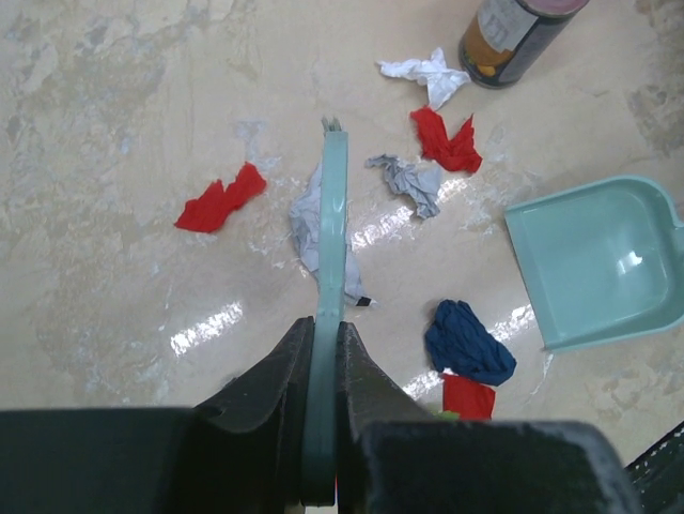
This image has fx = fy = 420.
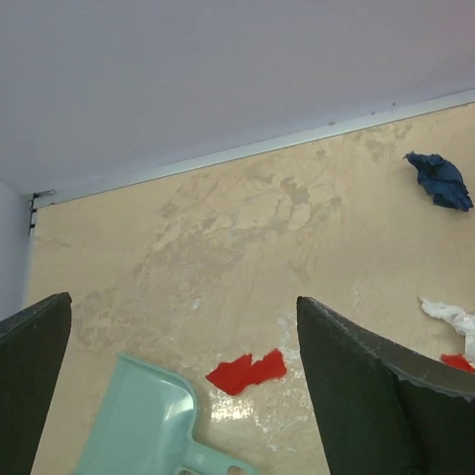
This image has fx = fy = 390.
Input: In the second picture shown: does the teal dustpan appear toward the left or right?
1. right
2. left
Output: 2
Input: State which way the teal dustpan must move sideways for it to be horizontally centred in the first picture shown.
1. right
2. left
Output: 2
